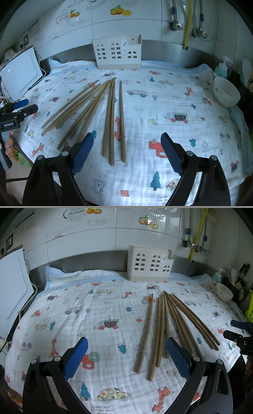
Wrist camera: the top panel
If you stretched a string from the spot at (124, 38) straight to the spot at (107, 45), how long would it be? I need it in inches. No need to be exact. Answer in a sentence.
The distance from the spot at (124, 38) to the spot at (107, 45) is 3 inches.
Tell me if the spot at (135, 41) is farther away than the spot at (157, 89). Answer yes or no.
Yes.
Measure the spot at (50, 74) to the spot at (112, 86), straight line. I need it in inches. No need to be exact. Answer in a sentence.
The distance of the spot at (50, 74) from the spot at (112, 86) is about 20 inches.
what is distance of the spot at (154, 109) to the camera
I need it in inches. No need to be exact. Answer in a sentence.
From the viewpoint of this photo, the spot at (154, 109) is 9 inches away.
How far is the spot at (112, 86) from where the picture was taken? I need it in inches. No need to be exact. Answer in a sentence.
The spot at (112, 86) has a depth from the camera of 11 inches.
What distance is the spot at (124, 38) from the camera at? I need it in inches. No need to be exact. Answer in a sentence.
Measured from the camera, the spot at (124, 38) is 11 inches away.
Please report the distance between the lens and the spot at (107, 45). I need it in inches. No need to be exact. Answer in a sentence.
The distance from the camera to the spot at (107, 45) comes out to 12 inches.
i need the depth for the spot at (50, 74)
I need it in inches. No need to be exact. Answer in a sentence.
Looking through the camera, the spot at (50, 74) is about 18 inches away.
